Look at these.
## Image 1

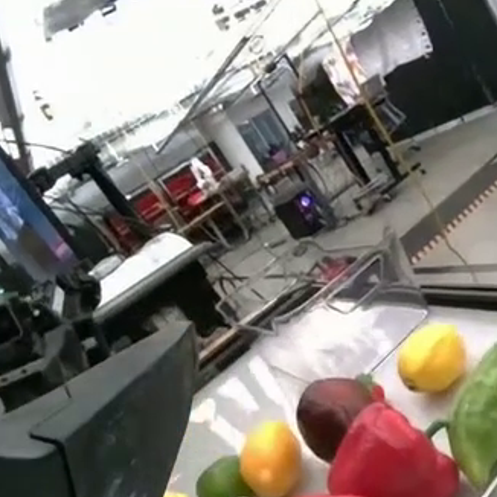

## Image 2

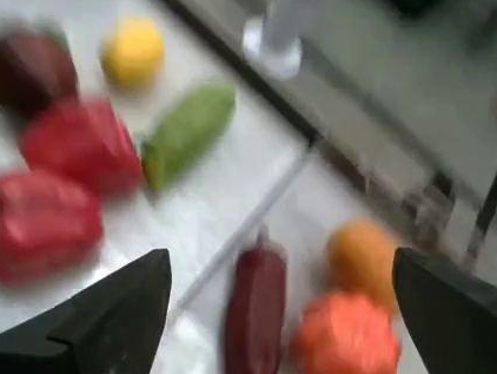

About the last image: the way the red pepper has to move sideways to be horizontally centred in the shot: right.
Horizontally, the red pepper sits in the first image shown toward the right.
